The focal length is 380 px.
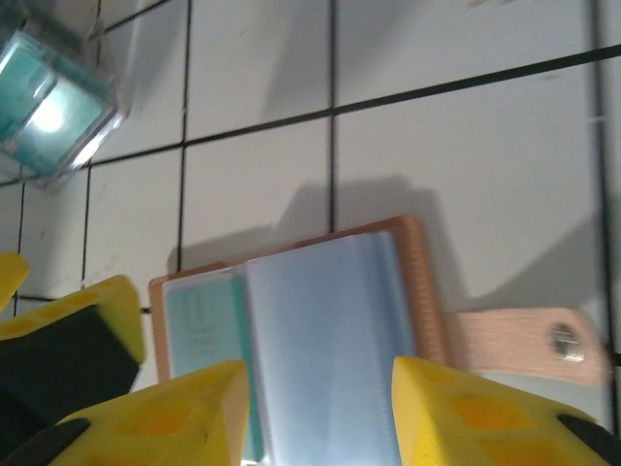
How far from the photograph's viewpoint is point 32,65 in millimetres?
235

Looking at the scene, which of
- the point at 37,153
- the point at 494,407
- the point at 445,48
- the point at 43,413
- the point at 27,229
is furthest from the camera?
the point at 27,229

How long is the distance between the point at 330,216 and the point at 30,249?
28.0cm

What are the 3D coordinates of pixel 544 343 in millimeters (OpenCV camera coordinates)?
(79, 36, 128)

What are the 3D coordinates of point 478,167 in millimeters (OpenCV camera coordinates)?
(64, -26, 144)

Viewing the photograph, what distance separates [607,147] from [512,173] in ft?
0.093

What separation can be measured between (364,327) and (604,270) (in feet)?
0.273

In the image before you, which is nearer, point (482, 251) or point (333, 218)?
point (482, 251)

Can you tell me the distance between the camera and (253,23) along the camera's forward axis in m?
0.207

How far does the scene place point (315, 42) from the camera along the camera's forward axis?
185 millimetres

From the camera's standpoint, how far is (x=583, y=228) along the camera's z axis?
0.126m

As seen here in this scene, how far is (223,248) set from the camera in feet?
0.676

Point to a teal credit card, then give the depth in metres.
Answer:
(199,320), 0.200 metres

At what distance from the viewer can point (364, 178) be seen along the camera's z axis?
16.7cm

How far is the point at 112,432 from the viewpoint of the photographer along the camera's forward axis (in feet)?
0.198

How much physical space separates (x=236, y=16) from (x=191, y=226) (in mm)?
121

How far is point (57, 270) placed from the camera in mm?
290

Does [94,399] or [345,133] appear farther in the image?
[345,133]
